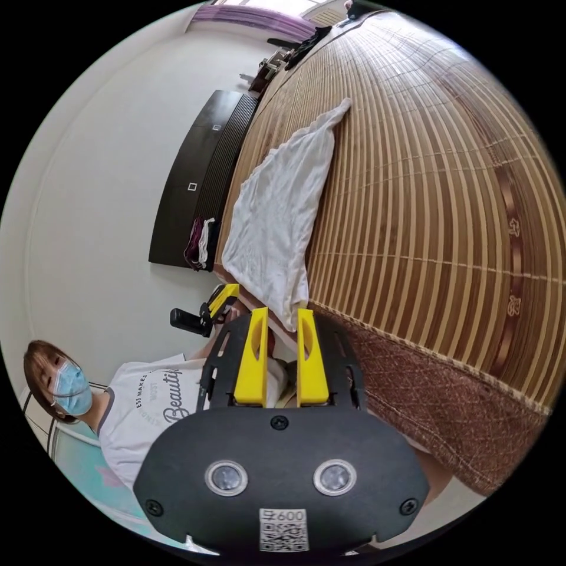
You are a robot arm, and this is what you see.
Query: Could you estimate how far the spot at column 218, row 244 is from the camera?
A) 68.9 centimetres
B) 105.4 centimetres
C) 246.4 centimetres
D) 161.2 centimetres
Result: B)
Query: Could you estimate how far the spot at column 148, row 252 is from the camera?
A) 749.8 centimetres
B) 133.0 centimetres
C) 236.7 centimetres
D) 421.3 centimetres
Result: B)
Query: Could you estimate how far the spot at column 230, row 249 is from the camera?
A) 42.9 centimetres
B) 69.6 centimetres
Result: B)
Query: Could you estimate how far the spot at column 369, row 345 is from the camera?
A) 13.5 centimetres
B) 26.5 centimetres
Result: A)
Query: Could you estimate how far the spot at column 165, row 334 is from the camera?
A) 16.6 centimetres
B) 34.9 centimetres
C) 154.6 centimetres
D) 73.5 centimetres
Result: C)
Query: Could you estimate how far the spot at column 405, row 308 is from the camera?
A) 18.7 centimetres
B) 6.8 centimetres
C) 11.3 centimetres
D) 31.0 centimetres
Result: C)
